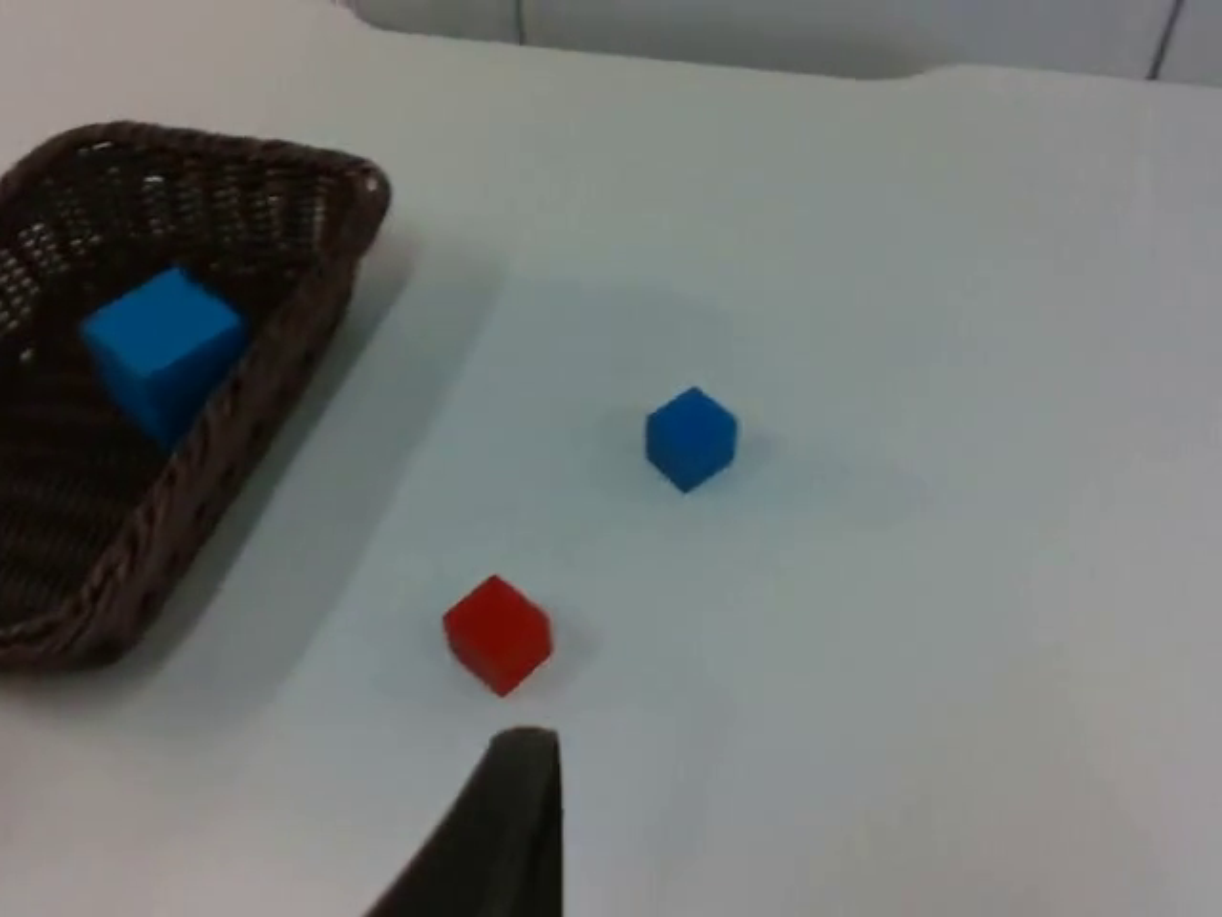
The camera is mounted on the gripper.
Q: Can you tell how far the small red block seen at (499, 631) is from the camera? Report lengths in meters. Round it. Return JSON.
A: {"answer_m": 0.44}
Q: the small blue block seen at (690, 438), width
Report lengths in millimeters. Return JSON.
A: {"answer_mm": 42}
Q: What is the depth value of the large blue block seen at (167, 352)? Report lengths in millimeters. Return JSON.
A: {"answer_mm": 491}
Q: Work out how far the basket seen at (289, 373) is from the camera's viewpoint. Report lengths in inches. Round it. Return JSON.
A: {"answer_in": 20}
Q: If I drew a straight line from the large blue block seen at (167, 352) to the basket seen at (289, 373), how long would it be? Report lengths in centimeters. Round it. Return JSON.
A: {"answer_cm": 5}
